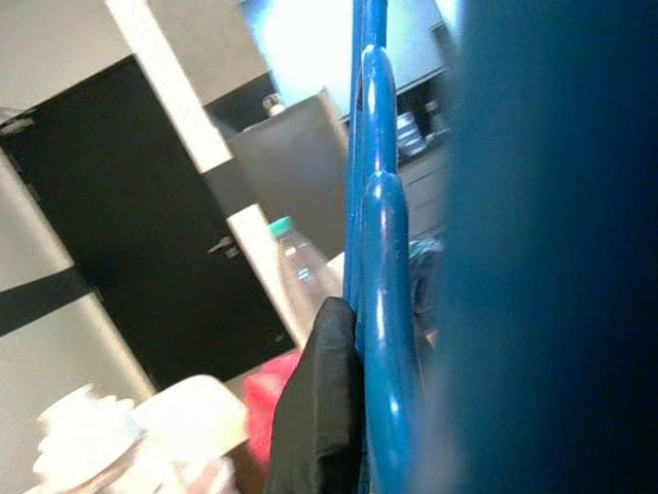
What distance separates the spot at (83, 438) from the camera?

28.2 centimetres

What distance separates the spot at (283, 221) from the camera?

49.7 centimetres

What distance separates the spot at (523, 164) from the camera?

5.1 centimetres

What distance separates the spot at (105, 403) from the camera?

31.3 centimetres

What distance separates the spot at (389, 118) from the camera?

10.3 centimetres

